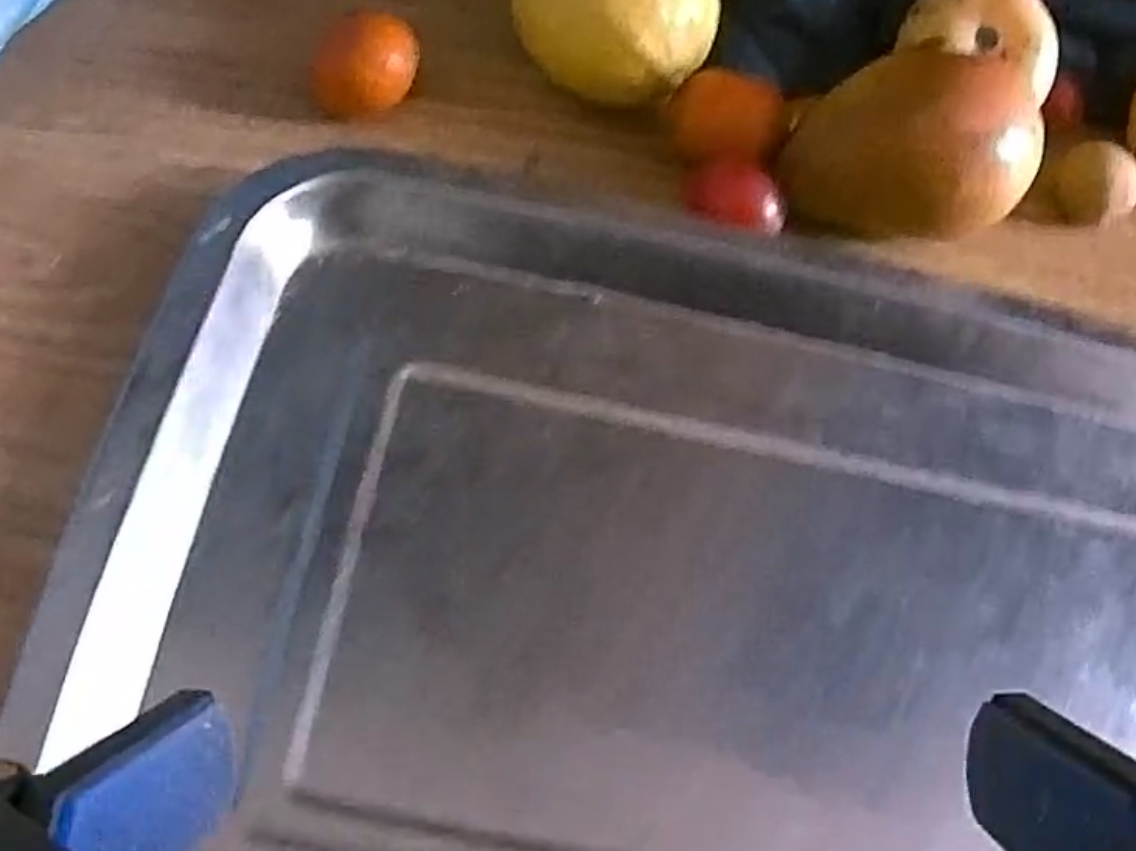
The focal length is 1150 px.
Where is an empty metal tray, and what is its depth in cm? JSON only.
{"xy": [313, 280], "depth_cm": 26.2}
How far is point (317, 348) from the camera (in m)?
0.254
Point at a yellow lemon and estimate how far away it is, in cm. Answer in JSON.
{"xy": [616, 3], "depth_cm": 28.3}
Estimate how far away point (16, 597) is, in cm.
20.9
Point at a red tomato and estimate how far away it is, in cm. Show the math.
Location: (735, 197)
Edges: (686, 183), (780, 202)
Size in pixels = sqrt((780 - 686)**2 + (202 - 183)**2) = 96 px
Real size ~ 2.4 cm
Depth = focal length * real size / size in pixels = 1150 * 2.4 / 96 = 28.8 cm
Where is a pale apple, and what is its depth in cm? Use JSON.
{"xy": [984, 27], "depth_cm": 31.2}
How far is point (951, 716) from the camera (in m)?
0.231
